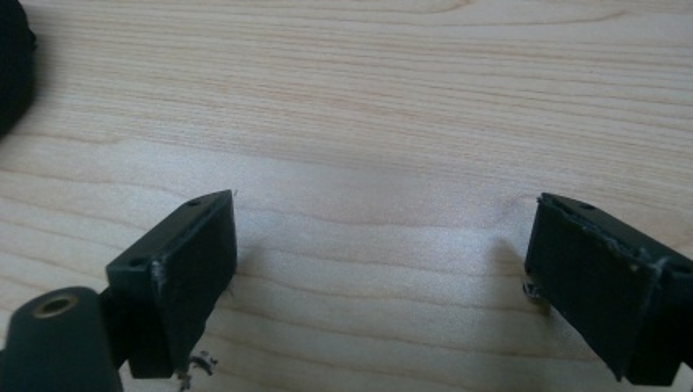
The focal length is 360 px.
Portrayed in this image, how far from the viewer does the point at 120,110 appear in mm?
127

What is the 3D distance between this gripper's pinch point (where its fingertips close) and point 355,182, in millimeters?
12

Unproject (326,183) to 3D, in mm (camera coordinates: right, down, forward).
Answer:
(-6, -4, 113)

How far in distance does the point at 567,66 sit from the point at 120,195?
0.166 m

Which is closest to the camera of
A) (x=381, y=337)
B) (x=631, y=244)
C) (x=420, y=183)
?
(x=631, y=244)

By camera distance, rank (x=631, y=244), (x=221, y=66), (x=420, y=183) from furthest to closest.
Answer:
(x=221, y=66) > (x=420, y=183) > (x=631, y=244)

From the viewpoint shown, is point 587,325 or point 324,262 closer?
point 587,325

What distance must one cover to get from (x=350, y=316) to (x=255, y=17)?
0.128 m

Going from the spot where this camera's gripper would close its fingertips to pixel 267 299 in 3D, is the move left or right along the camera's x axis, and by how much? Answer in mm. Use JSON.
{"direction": "left", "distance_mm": 30}

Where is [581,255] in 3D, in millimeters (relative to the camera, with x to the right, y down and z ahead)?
(47, 12, 71)

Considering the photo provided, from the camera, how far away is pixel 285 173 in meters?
0.114

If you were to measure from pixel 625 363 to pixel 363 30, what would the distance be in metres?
0.136

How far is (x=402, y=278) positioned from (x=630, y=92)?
4.40 inches

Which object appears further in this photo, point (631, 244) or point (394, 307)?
point (394, 307)

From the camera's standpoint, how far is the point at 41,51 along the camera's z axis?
0.465 ft

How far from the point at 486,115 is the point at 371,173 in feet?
0.156

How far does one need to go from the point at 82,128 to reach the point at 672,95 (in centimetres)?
21.2

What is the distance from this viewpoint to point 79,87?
13.3 centimetres

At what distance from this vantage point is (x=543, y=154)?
117 mm

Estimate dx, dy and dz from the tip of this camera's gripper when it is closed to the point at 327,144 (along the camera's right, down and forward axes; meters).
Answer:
(-0.015, -0.024, 0.007)

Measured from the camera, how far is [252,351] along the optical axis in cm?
9.0

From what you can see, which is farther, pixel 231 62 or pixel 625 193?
pixel 231 62

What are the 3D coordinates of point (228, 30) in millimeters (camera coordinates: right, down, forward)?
(-49, -69, 147)

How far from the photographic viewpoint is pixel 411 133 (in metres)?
0.122

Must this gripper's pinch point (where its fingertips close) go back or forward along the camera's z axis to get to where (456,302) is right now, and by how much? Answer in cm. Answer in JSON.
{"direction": "back", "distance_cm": 1.7}

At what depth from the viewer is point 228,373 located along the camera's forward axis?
8.8 centimetres

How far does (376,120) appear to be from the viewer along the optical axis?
4.89 inches
